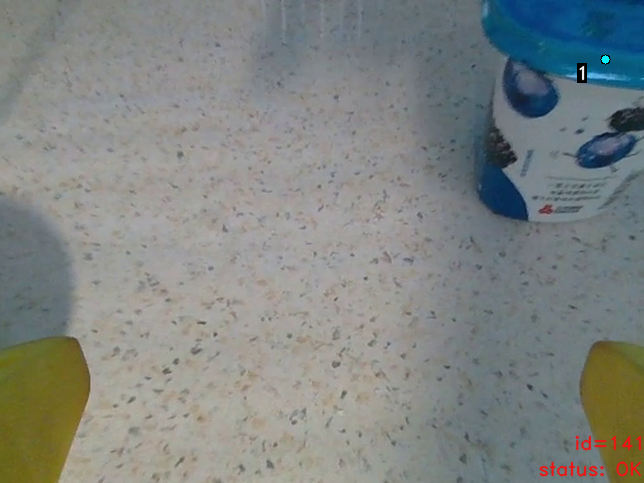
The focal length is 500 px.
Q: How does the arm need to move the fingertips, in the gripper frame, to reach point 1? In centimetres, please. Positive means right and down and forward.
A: (+8.0, -4.0, +8.1)
